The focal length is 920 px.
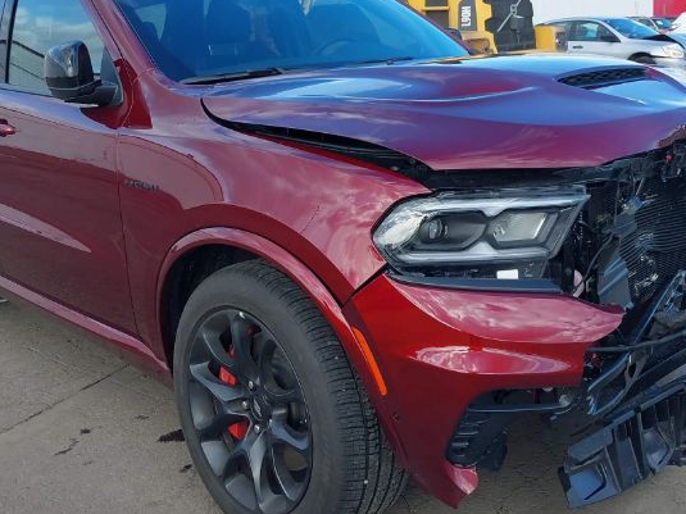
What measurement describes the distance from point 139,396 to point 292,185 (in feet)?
6.00

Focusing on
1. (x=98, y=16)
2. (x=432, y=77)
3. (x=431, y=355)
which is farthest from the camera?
(x=98, y=16)

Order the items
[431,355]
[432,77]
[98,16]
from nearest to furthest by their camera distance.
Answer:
1. [431,355]
2. [432,77]
3. [98,16]

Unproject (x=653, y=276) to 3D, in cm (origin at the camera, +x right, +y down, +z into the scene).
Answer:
(97, 6, 289)

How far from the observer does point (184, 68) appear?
3.21 metres

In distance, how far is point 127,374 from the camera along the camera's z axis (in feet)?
14.0

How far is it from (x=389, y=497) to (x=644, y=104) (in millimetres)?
1357

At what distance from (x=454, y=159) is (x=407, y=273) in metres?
0.31

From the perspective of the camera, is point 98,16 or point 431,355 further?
point 98,16

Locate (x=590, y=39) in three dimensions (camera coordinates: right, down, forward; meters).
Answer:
(5.11, -4.50, 18.91)

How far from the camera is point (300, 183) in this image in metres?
2.53

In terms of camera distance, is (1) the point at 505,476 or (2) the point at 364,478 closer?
(2) the point at 364,478

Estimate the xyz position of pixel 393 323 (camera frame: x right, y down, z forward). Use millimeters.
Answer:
(127, 168, 2360)

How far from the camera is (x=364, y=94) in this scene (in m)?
2.71

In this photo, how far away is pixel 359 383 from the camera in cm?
253

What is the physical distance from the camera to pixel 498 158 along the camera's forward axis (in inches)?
92.5

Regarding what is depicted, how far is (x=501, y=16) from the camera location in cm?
1289

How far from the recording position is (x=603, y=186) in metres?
2.56

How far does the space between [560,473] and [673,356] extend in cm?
49

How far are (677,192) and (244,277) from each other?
1434mm

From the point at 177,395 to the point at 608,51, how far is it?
1673 centimetres

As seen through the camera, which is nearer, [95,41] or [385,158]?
[385,158]

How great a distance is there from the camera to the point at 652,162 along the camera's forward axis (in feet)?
8.79
